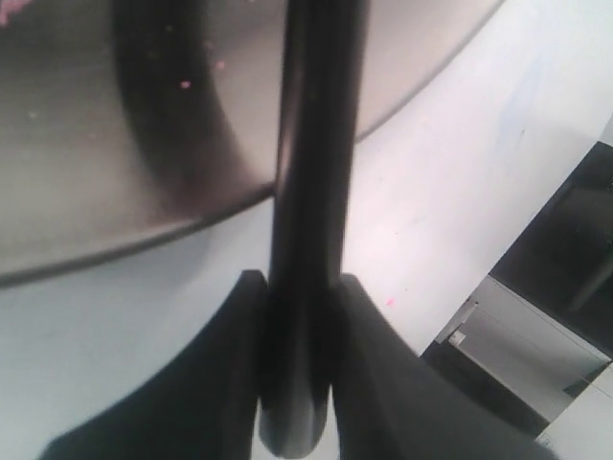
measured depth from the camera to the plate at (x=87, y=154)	7.2cm
